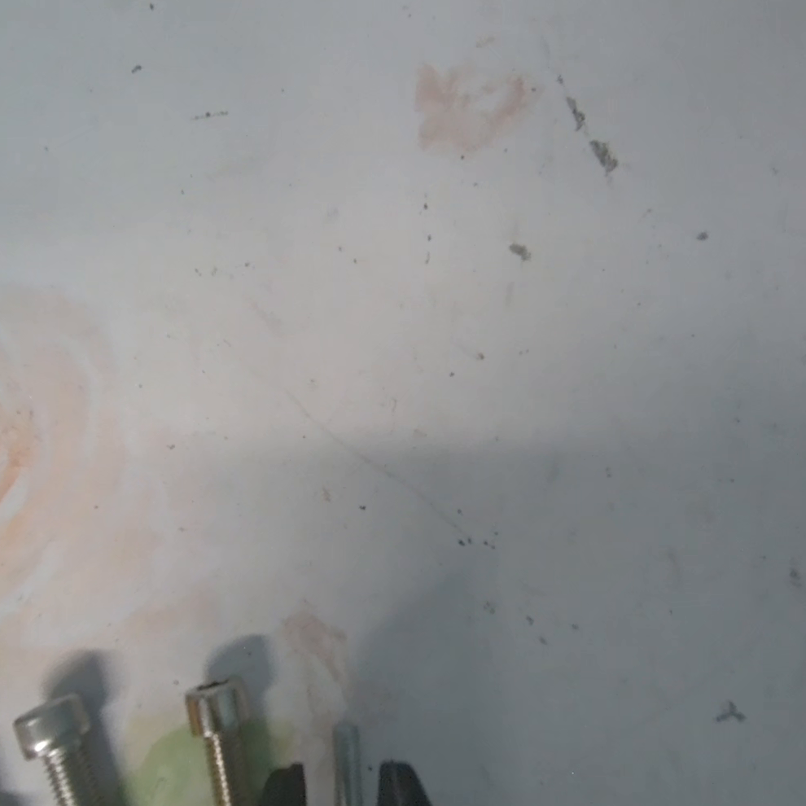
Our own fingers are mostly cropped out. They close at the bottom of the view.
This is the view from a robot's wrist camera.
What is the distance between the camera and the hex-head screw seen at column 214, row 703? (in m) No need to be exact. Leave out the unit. 0.11
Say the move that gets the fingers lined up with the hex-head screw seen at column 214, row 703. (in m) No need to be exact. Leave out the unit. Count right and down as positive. -0.02, 0.00
